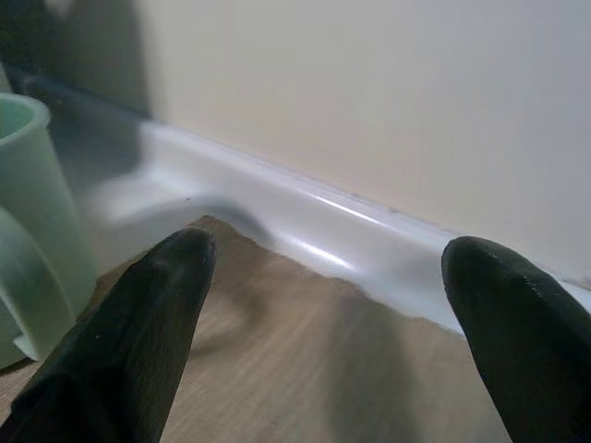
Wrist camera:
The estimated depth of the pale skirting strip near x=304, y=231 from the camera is 19.5cm.
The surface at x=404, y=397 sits 13.0cm from the camera.
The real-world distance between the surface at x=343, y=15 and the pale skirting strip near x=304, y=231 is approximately 10.0cm.
